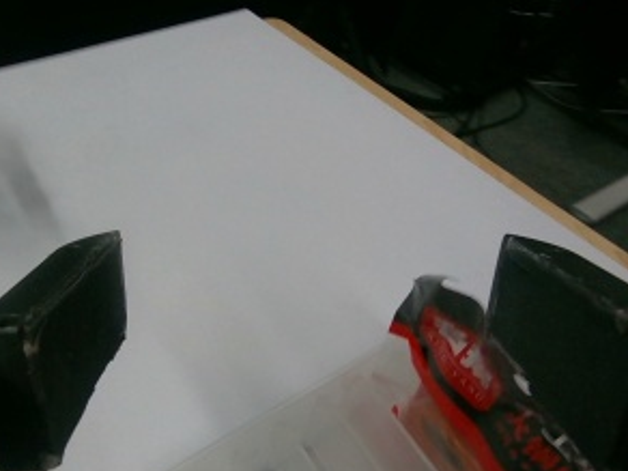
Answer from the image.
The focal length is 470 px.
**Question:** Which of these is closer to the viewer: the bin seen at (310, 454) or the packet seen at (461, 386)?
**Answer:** the packet

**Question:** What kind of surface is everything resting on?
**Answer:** Things are resting on a white tabletop with a light wood-coloured edge.

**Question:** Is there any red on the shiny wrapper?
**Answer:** Yes, the wrapper has red on it along with black.

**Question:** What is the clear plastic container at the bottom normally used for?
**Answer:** A container like that is normally used for holding or storing small items.

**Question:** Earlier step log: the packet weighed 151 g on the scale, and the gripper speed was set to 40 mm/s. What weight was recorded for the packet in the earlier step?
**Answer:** The packet's recorded weight was 151 g.

